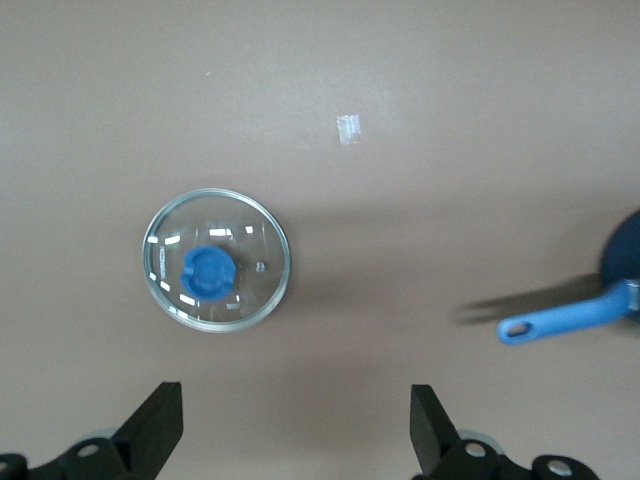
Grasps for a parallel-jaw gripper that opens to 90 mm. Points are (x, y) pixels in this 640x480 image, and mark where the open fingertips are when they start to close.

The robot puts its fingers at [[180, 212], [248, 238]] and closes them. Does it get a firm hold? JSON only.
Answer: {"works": false, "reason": "slips"}

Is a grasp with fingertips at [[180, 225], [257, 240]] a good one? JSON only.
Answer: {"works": false, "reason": "slips"}

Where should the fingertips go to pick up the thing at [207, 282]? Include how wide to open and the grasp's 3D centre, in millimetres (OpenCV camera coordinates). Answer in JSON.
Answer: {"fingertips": [[184, 244], [242, 287]], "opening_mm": 82, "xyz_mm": [-126, 25, 449]}

